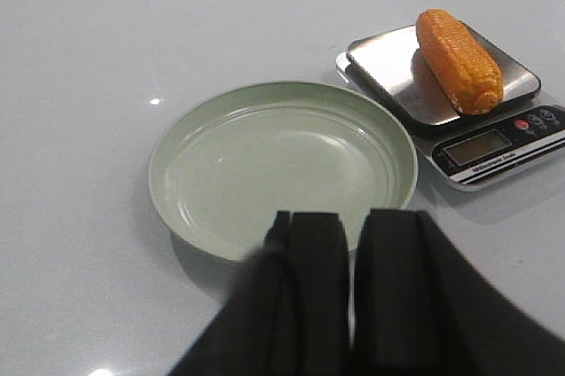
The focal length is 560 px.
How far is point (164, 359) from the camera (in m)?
0.33
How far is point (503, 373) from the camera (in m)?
0.06
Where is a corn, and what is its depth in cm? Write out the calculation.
Pixel: (468, 72)
Opposite edges: (435, 74), (482, 46)
Size in the image = sqrt((482 - 435)^2 + (74 - 46)^2) = 55 px
Real size: about 4.4 cm
Depth = focal length * real size / size in the image = 560 * 4.4 / 55 = 44.8 cm
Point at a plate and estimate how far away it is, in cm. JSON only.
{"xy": [264, 149], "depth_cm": 45.8}
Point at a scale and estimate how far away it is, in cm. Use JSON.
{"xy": [475, 151], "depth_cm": 44.1}
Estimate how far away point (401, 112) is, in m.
0.46
